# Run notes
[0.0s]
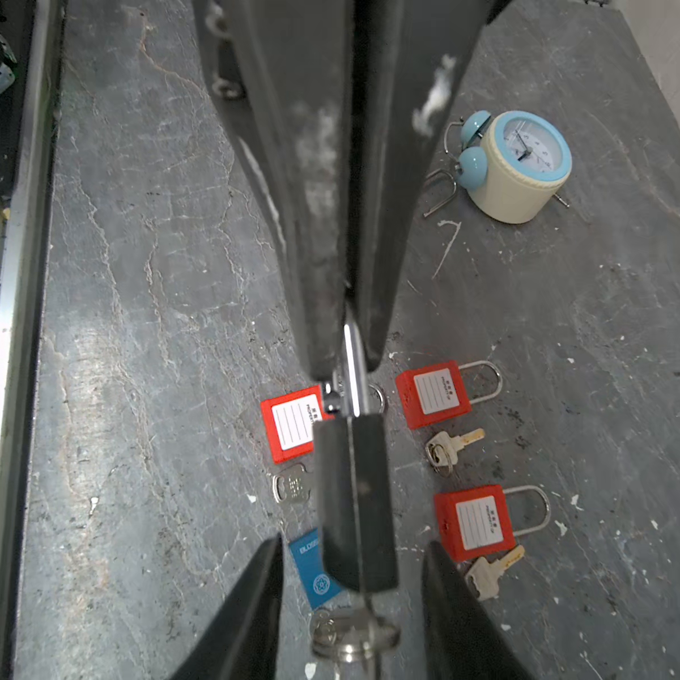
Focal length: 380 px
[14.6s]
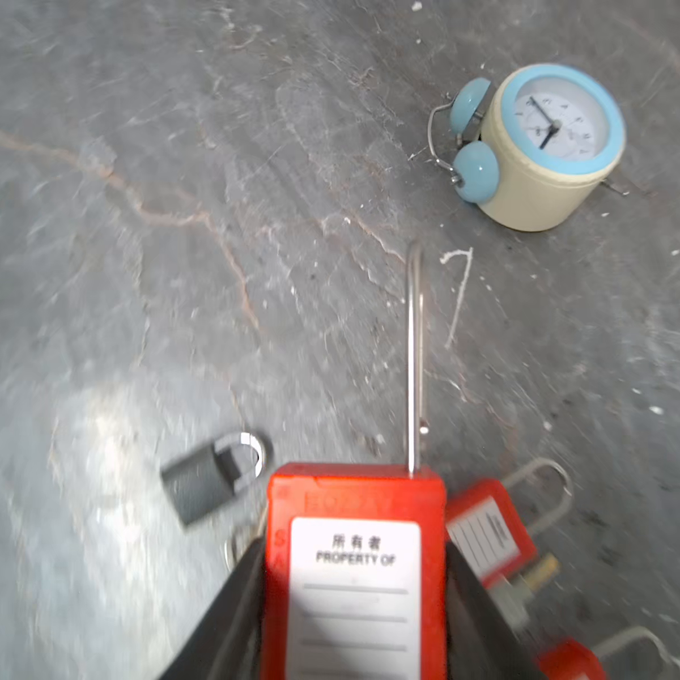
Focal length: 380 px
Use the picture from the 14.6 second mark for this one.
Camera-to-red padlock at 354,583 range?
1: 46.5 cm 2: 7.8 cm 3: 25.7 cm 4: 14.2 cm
2
